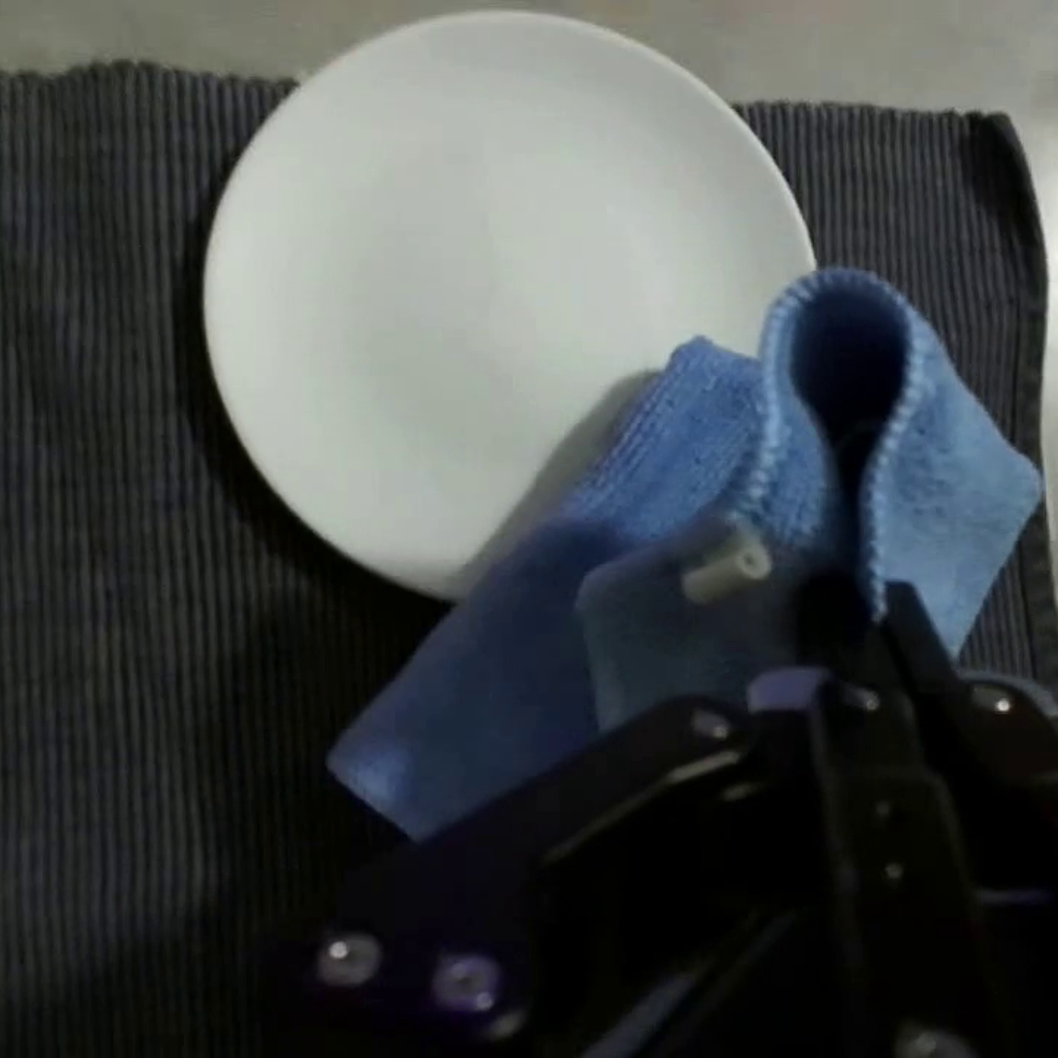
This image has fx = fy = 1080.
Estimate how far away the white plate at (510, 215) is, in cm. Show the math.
Real size ≈ 13.6 cm
Edges: (249, 452), (692, 77)
Size in pixels = √((692 − 249)² + (452 − 77)²) = 580 px
Distance from the camera = focal length × real size / size in pixels = 1080 × 13.6 / 580 = 25.3 cm
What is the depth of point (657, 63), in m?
0.26
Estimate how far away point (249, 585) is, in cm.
24.1
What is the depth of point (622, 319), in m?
0.26
